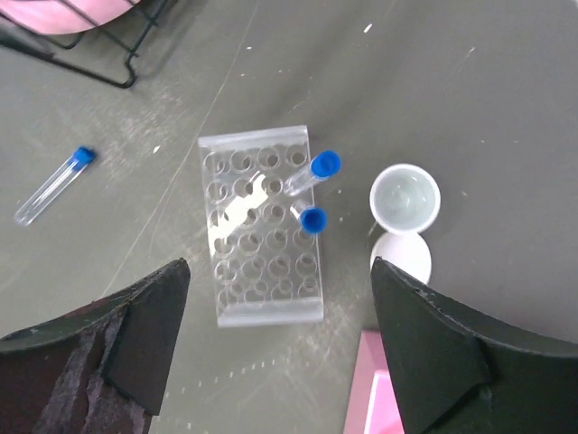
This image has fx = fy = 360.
Let me check the distance from pixel (487, 342) to pixel (260, 268). (Unit: inches) Reply in plain English.
approx 7.4 in

Straight-line distance, pixel (198, 166) to pixel (536, 238), in inches? Reply in plain English.
approx 10.3 in

Tell me the distance from the camera to pixel (260, 268). (Unit: inches) Reply in plain English.
Looks like 9.6 in.

